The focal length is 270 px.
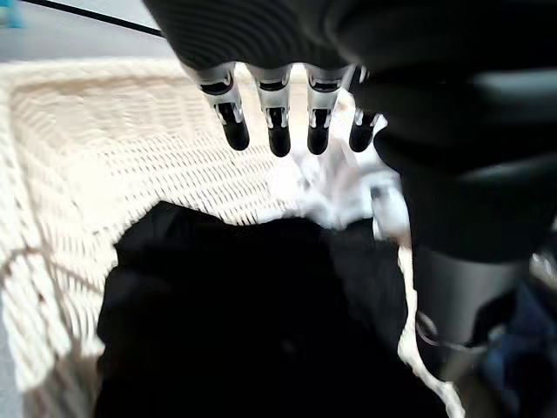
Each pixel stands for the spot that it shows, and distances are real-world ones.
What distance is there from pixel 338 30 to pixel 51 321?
0.180 m

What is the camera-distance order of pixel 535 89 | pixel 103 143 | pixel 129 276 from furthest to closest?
pixel 103 143
pixel 129 276
pixel 535 89

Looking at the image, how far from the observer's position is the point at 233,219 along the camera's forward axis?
0.840 ft

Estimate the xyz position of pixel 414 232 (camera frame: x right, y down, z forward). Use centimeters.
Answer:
(3.4, 0.2, 7.1)

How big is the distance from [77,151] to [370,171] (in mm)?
259

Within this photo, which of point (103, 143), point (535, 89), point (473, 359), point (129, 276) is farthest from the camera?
point (103, 143)

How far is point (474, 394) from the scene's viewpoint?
230 millimetres

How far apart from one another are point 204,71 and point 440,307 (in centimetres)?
10.2

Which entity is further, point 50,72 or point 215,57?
point 50,72

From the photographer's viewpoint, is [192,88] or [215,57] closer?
[215,57]

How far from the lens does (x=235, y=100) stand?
0.424ft

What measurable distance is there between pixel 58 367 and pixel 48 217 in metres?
0.099

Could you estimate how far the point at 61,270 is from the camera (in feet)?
0.554

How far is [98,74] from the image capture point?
20.4 cm

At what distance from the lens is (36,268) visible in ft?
0.485

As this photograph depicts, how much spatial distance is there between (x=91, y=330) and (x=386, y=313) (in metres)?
0.197

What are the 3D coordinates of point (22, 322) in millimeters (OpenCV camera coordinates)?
(-128, 48, 133)

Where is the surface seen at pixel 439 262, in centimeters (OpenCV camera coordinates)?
(3.8, 0.9, 6.8)

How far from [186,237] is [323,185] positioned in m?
0.156

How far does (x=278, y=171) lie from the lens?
30.2cm

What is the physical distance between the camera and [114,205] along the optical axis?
22.5cm

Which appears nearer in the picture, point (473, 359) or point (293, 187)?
point (473, 359)

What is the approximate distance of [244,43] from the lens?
7.4 centimetres
